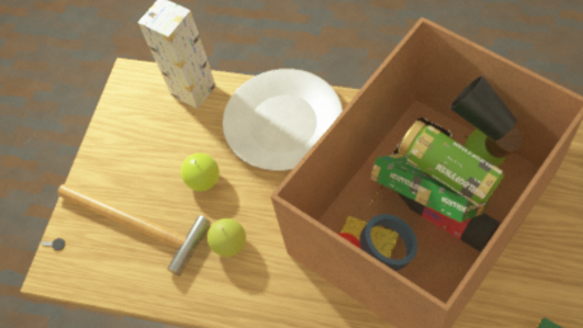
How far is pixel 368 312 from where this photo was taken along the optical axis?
1108 mm

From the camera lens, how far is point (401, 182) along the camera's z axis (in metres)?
1.069

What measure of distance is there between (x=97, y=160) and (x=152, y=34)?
0.278m

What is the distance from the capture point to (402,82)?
1.192m

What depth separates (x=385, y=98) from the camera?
116.0cm

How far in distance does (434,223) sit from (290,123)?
0.344 m

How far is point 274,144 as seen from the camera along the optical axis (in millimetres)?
1289

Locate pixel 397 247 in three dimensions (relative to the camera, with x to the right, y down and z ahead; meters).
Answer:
(0.184, 0.143, 1.158)

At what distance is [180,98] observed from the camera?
136.1 centimetres

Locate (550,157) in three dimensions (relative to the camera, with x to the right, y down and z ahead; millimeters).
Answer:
(374, -10, 970)

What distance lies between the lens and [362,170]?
124.1 cm

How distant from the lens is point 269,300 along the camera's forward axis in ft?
3.732

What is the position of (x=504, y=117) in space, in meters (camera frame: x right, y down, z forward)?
(0.325, -0.070, 1.031)

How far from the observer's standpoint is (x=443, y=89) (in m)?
1.222
